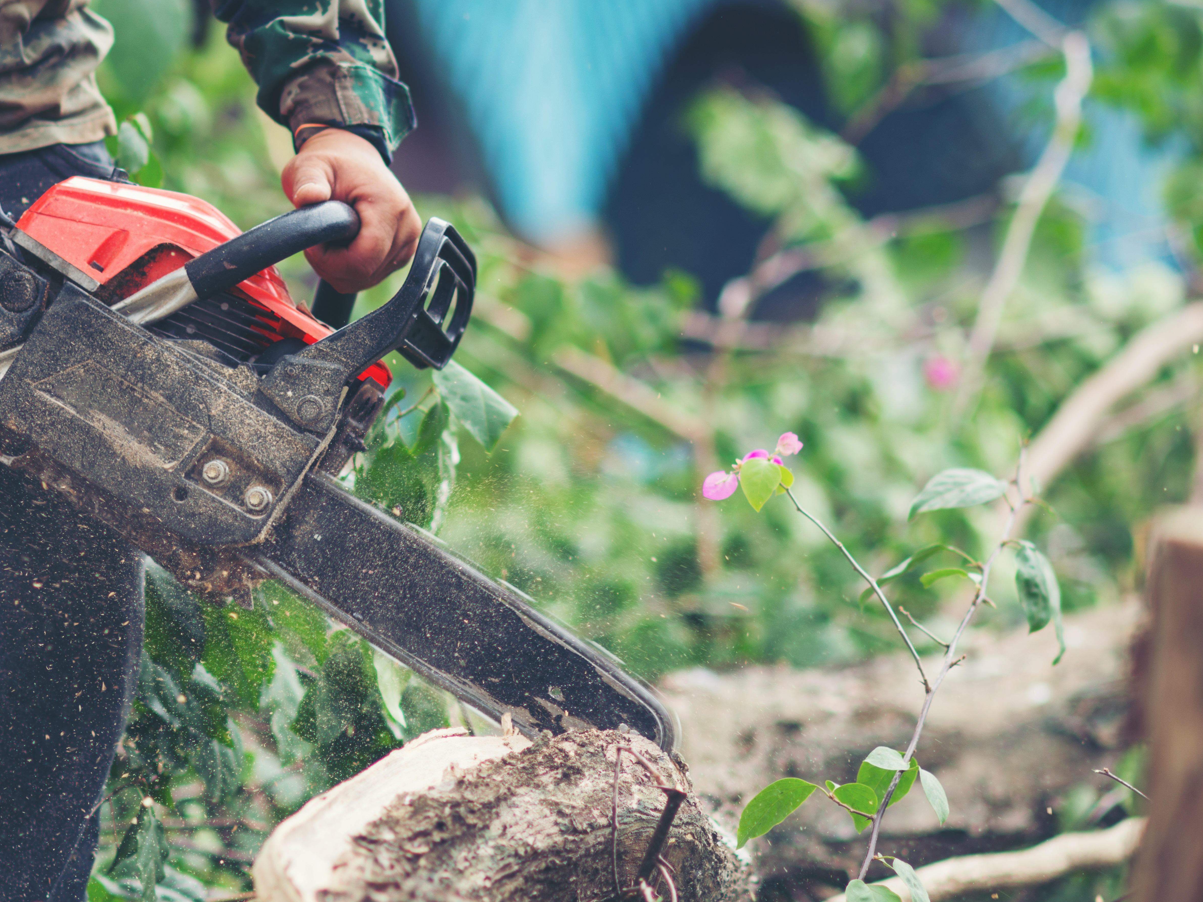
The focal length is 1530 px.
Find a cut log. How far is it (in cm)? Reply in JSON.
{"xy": [966, 738], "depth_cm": 120.1}
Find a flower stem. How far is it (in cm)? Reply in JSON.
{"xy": [867, 579], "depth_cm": 89.4}
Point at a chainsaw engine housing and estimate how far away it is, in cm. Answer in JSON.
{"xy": [168, 376], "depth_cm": 77.0}
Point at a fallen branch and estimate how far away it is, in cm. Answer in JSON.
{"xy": [938, 886], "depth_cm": 96.5}
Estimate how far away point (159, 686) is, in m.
0.935
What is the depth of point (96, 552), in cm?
81.5
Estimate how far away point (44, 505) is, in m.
0.811
